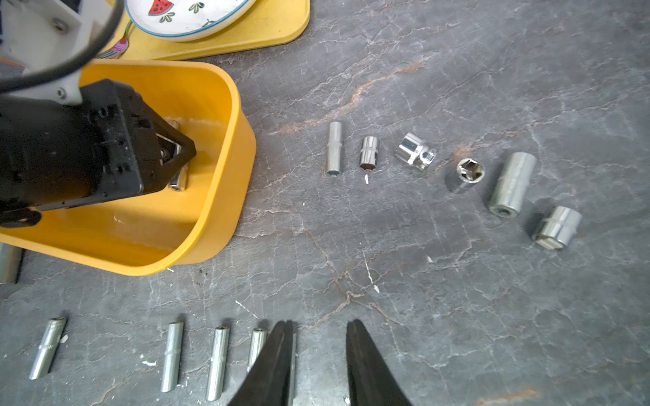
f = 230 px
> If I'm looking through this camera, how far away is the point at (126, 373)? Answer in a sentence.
The point at (126, 373) sits about 19.9 centimeters away.
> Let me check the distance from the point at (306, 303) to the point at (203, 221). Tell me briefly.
Estimated: 10.2 centimeters.
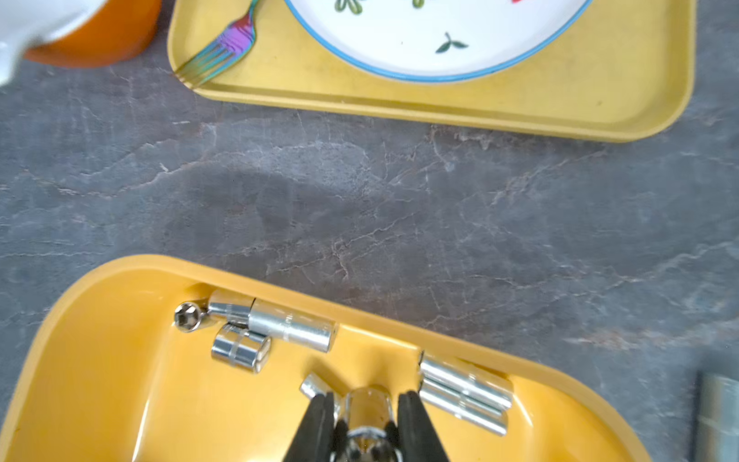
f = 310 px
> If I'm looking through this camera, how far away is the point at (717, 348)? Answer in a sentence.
The point at (717, 348) sits about 16.6 centimeters away.
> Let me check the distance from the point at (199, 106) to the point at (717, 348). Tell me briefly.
Estimated: 33.0 centimeters.
